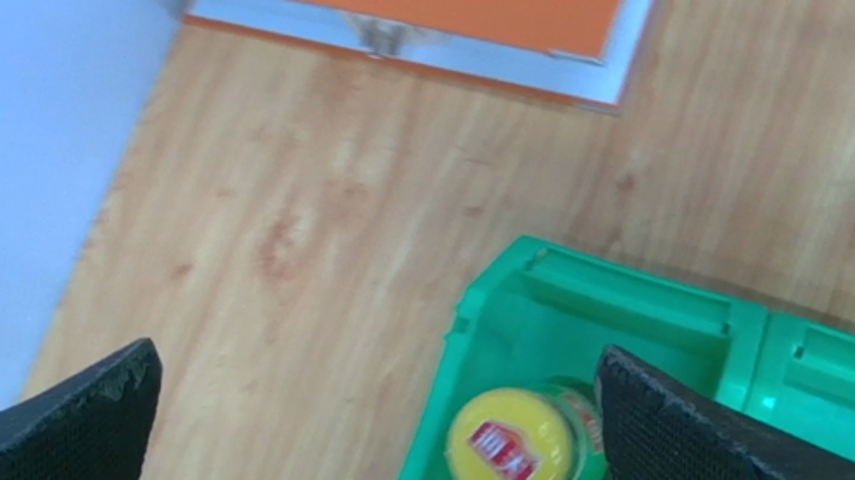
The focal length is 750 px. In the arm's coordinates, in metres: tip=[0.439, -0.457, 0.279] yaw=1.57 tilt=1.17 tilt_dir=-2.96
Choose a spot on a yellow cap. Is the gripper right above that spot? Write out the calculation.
Yellow cap: pixel (510, 439)
Spot straight below the gripper: (470, 390)
Offset right in the image ≈ 0.011 m
Offset up in the image ≈ -0.014 m
Image right, in the arm's axes = (cos(yaw), sin(yaw)) = (cos(1.57), sin(1.57)) = (0.001, 1.000)
Image up, in the arm's axes = (-sin(yaw), cos(yaw)) = (-1.000, 0.001)
Move = offset right × image right + offset up × image up = 0.011 × (0.001, 1.000) + (-0.014) × (-1.000, 0.001) = (0.014, 0.011) m
Target = tip + move = (0.439, -0.457) + (0.014, 0.011) = (0.453, -0.446) m
Length of the move = √(0.014² + 0.011²) = 0.018 m
Lined up (within 0.02 m)? 0.018 < 0.02, so yes
